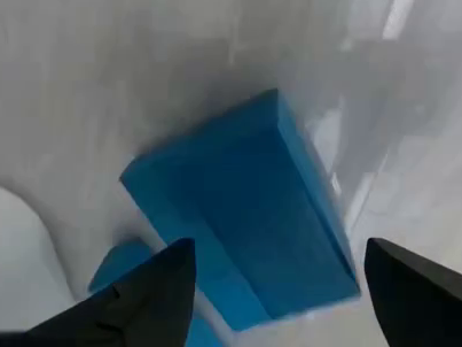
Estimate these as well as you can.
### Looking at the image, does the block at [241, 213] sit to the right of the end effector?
No.

